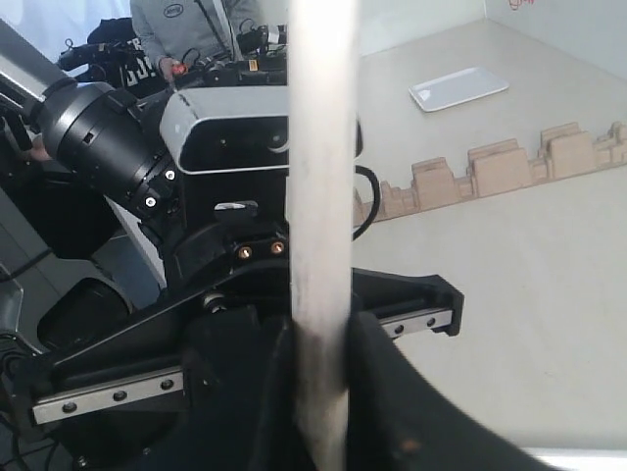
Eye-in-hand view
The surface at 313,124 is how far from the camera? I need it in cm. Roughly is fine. 9
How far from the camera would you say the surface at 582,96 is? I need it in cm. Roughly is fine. 90
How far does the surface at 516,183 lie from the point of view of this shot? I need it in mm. 703
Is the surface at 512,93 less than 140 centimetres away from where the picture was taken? Yep
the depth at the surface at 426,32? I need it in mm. 1888
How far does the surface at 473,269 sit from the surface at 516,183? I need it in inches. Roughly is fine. 8
